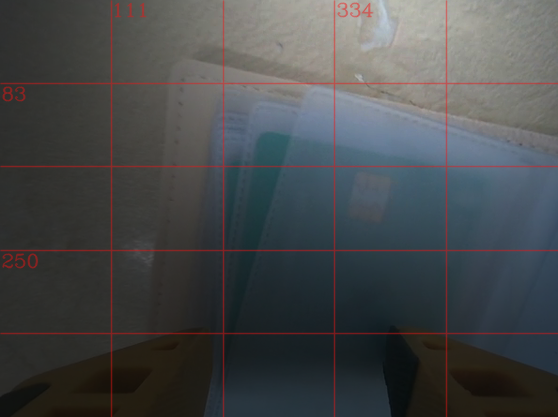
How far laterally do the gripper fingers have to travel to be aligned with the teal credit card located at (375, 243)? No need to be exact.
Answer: 2 cm right.
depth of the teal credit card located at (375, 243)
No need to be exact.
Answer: 9 cm.
